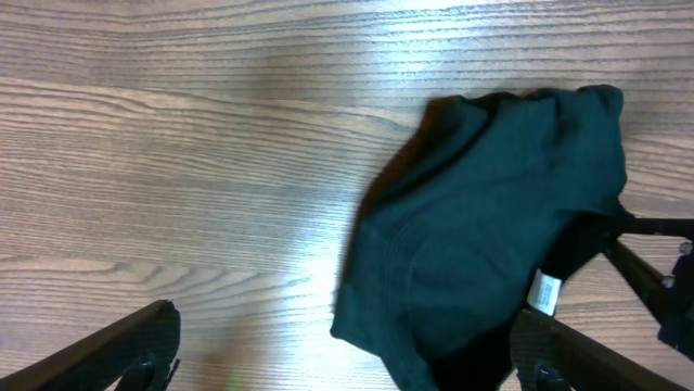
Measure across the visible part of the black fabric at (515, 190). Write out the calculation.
Physical size ≈ 29.5 cm
Endpoints: (383, 360), (596, 86)
Size in the image = sqrt((596 - 383)^2 + (360 - 86)^2) = 347 px
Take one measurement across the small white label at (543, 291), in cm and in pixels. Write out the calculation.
Physical size ≈ 2.5 cm
Endpoints: (530, 287), (558, 297)
Size in the image = sqrt((558 - 530)^2 + (297 - 287)^2) = 30 px
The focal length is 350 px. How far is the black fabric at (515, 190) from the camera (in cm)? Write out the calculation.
Depth = focal length * physical size / size in the image = 350 * 29.5 / 347 = 29.8 cm
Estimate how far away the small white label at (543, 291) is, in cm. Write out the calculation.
Depth = focal length * physical size / size in the image = 350 * 2.5 / 30 = 29.2 cm
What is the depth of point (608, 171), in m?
0.273
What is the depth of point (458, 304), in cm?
32.6
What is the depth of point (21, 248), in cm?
32.5
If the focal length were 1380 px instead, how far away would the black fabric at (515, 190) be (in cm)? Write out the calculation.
Depth = focal length * physical size / size in the image = 1380 * 29.5 / 347 = 117.3 cm
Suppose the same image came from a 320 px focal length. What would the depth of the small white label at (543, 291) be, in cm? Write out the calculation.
Depth = focal length * physical size / size in the image = 320 * 2.5 / 30 = 26.7 cm
